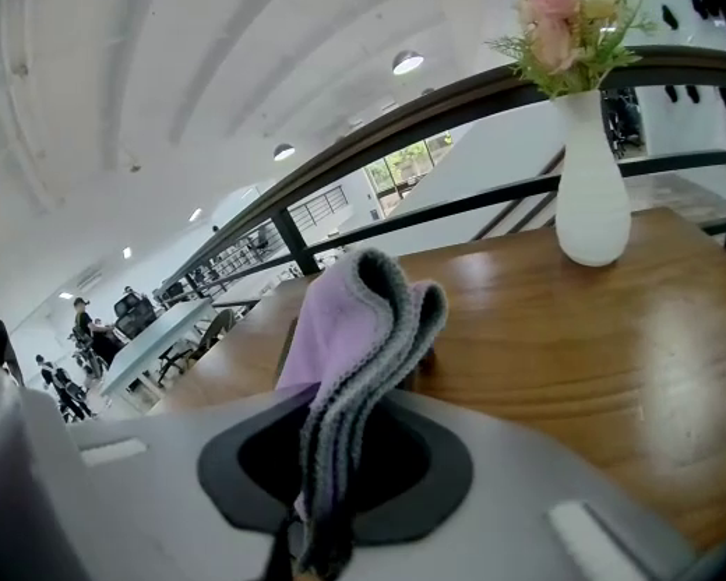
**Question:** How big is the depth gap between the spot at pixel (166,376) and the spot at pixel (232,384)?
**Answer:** around 7.6 ft

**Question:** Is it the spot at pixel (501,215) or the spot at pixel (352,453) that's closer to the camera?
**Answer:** the spot at pixel (352,453)

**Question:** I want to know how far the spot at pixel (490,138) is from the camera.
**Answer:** around 4.3 ft

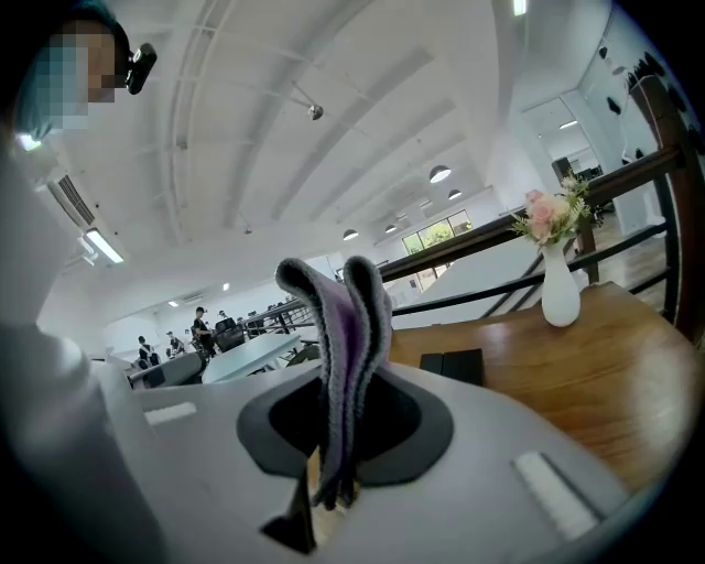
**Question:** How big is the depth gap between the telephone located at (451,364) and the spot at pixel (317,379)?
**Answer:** around 0.7 ft

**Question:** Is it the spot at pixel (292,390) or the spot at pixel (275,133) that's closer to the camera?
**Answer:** the spot at pixel (292,390)

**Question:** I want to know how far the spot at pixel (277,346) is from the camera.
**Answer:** around 4.5 ft

